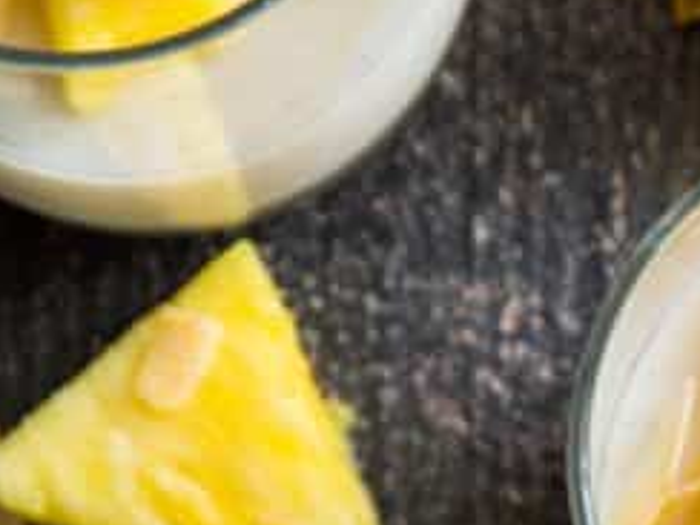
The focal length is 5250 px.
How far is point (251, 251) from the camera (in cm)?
69.2
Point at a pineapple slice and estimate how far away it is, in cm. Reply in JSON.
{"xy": [207, 460], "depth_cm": 68.5}
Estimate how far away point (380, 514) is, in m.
0.692
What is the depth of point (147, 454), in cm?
68.3
